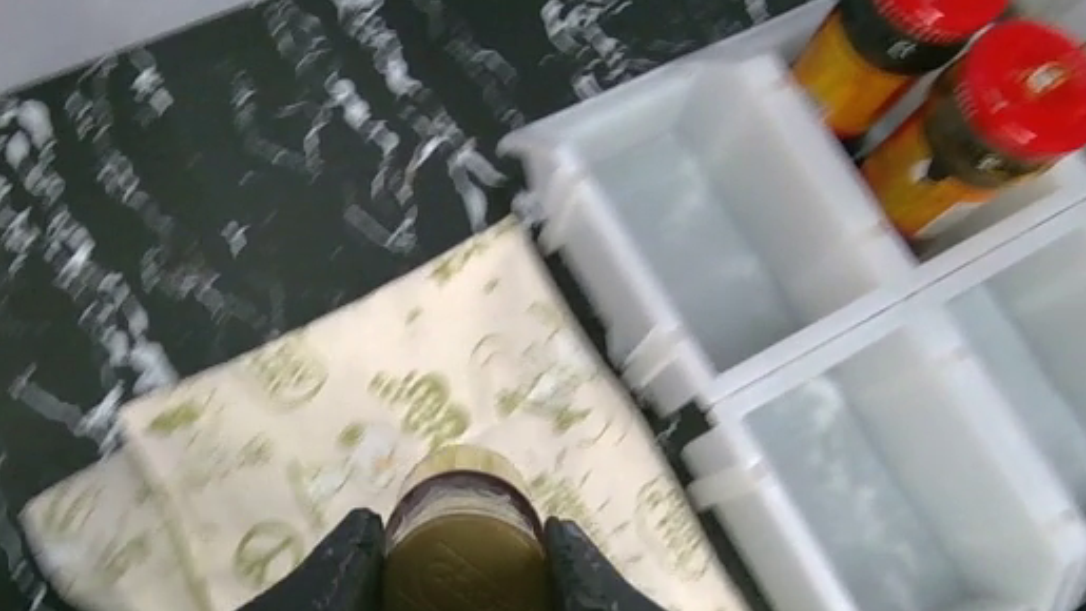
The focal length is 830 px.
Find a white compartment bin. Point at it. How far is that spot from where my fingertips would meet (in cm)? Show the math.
Where the fingertips would meet: at (473, 536), depth ~ 14.9 cm
White compartment bin: at (909, 538), depth ~ 44.6 cm
Forward = object depth - fingertip depth = 44.6 - 14.9 = 29.7 cm
Right of the fingertips ~ 23.5 cm
Down from the fingertips ~ 4.0 cm
Distance = sqrt(forward**2 + right**2 + down**2) = sqrt(29.7**2 + 23.5**2 + 4.0**2) = 38.1 cm
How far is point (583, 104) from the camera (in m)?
0.444
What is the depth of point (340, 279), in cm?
44.4
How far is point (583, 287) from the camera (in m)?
0.444
